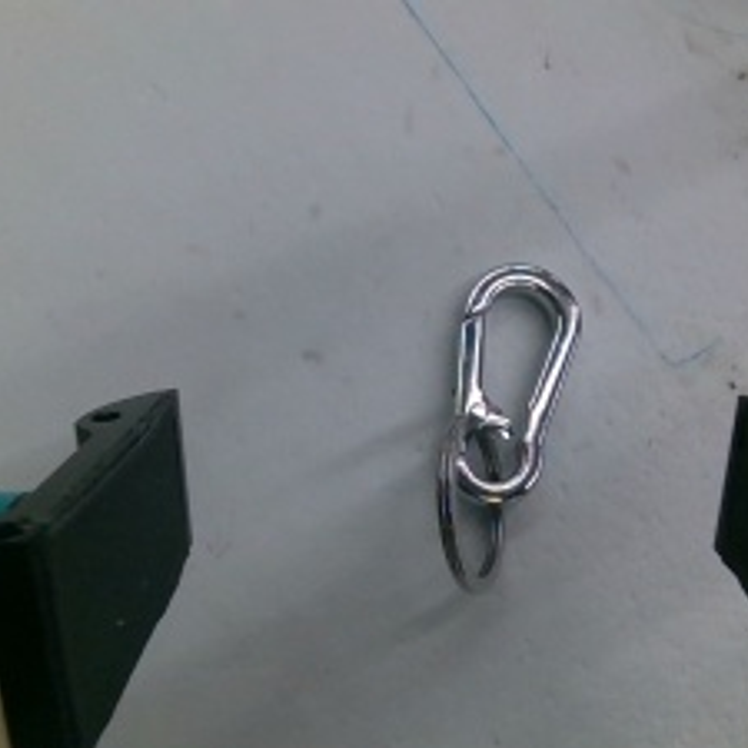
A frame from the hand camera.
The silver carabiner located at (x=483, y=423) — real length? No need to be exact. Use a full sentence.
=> Measured along its longest side, the silver carabiner located at (x=483, y=423) is about 65 mm.
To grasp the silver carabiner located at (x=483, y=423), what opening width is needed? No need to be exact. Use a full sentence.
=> The physical width of the silver carabiner located at (x=483, y=423) comes out to 18 mm.
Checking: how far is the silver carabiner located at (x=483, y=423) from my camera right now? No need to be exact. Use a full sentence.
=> From the viewpoint of this photo, the silver carabiner located at (x=483, y=423) is 141 mm away.
